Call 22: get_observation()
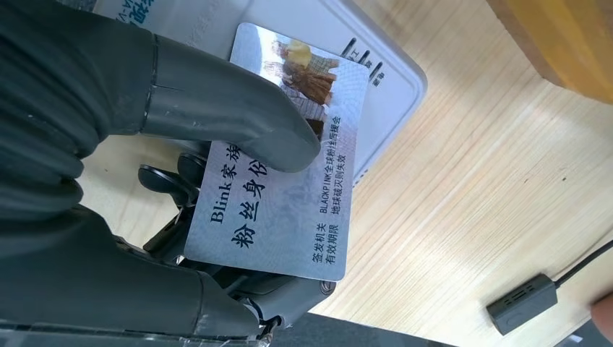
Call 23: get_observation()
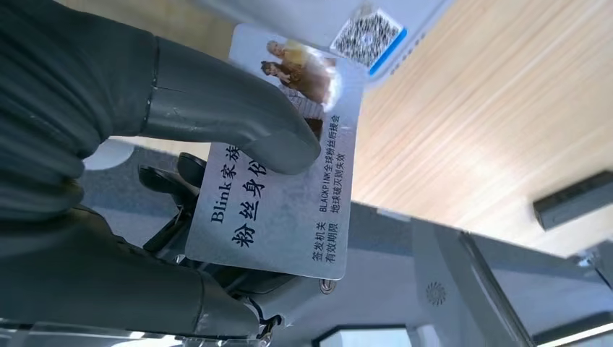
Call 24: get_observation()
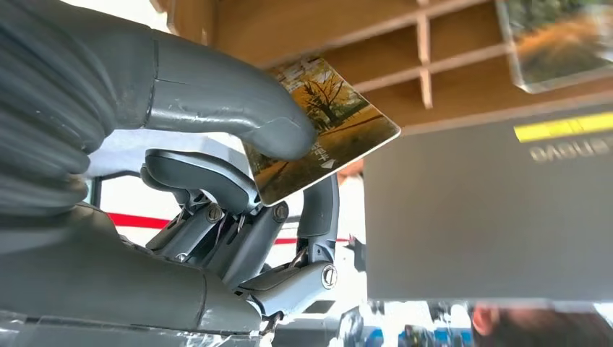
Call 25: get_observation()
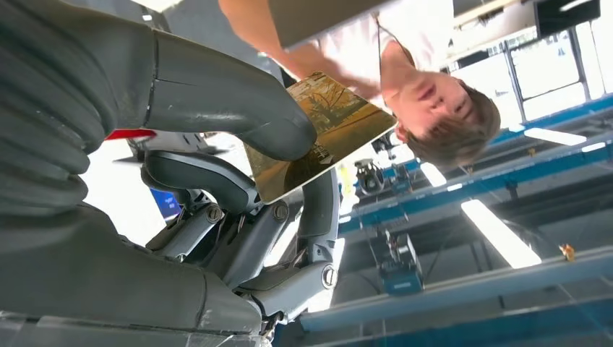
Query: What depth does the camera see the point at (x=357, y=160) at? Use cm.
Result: 203.1 centimeters
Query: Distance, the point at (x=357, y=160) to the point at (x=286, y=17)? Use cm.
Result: 176.8 centimeters
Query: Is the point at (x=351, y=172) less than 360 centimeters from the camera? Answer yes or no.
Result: yes
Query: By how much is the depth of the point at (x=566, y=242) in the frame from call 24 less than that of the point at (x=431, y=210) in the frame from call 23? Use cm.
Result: 6.7 centimeters
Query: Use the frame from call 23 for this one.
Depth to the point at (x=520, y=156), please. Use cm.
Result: 25.8 centimeters
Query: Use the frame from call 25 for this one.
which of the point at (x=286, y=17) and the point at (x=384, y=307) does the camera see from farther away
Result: the point at (x=384, y=307)
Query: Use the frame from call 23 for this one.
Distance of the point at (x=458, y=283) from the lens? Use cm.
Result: 124.7 centimeters
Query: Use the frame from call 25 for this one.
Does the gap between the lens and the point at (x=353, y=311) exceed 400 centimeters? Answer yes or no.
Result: no
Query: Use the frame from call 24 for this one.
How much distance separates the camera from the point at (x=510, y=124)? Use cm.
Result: 28.0 centimeters
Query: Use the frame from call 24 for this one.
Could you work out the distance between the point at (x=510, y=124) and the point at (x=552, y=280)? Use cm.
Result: 13.5 centimeters
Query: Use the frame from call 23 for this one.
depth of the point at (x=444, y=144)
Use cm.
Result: 23.3 centimeters
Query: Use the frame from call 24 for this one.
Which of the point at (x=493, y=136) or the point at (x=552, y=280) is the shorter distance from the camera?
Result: the point at (x=552, y=280)
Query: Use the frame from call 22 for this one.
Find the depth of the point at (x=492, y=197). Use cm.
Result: 23.5 centimeters
